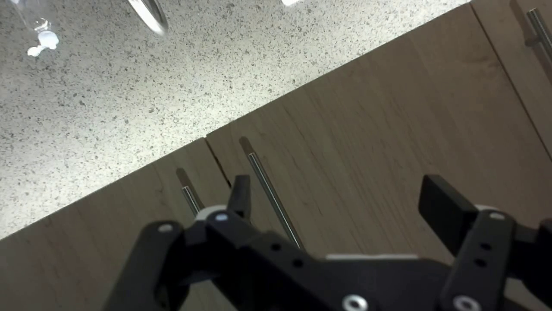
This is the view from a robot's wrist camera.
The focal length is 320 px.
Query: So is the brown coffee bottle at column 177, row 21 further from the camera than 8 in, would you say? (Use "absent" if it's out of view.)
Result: absent
